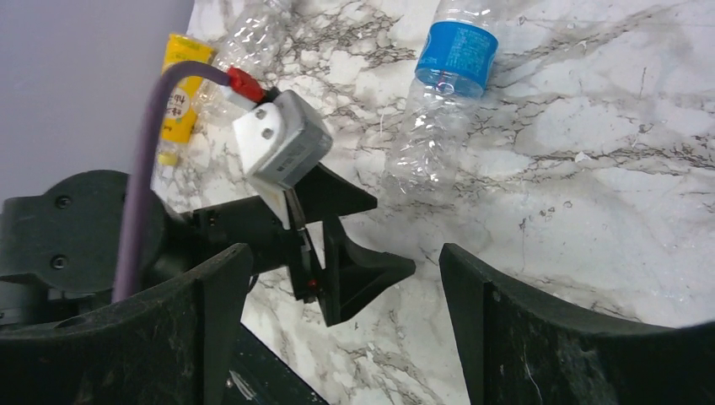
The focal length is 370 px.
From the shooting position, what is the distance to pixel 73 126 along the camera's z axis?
653 mm

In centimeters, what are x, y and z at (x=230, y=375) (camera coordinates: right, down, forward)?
(-17.5, 23.0, 48.9)

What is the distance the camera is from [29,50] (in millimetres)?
584

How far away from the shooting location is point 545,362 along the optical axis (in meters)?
0.068

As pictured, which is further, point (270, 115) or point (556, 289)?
point (556, 289)

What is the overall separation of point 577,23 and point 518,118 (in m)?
0.085

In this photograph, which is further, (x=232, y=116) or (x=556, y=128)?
(x=232, y=116)

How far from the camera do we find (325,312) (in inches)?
10.34

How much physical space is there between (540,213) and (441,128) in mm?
120

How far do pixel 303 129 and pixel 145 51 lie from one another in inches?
27.20

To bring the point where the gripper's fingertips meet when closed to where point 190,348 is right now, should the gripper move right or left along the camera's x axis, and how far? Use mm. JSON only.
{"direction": "left", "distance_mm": 38}

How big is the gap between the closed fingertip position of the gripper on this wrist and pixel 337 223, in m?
0.068

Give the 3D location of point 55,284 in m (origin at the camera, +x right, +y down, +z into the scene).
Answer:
(-0.129, 0.034, 0.153)

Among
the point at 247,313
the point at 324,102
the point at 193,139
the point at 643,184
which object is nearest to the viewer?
the point at 643,184

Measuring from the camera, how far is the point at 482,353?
0.102 m

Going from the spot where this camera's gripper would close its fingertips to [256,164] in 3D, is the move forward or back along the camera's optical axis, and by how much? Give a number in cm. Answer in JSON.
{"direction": "forward", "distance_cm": 4.3}

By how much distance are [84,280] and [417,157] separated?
0.926 feet

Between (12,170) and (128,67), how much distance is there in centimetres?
26.2

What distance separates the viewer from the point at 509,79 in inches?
12.45

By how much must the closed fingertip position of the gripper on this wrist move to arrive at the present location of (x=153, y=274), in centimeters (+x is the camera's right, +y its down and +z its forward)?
(-9.3, 1.5, 2.7)

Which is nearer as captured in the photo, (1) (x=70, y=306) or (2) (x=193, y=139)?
(1) (x=70, y=306)

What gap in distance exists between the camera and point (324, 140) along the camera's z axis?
201 millimetres

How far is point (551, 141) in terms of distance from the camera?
0.290 meters

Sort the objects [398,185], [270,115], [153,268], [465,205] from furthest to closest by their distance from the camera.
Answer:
[398,185] → [465,205] → [270,115] → [153,268]

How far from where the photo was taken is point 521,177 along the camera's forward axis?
0.300m

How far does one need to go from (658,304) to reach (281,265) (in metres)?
0.254

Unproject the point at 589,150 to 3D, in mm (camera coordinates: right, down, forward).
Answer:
(173, -41, 273)
